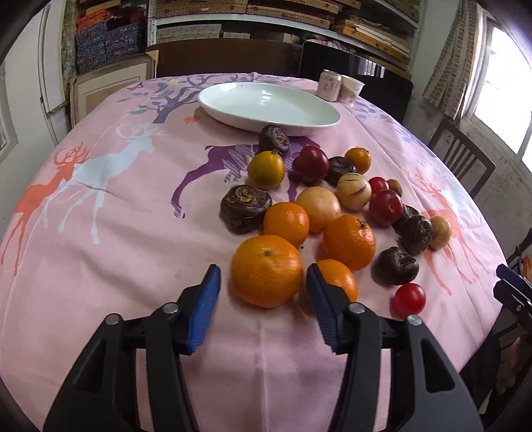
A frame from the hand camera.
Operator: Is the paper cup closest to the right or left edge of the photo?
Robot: right
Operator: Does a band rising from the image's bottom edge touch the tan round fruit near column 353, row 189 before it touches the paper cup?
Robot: yes
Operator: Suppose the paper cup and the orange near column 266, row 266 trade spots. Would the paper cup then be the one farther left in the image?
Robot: yes
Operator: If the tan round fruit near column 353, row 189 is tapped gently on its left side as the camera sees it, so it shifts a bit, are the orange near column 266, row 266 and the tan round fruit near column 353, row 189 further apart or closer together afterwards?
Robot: further apart
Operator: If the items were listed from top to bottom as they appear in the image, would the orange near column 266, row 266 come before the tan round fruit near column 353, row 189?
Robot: no
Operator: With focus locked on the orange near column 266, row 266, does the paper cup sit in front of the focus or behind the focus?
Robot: behind the focus
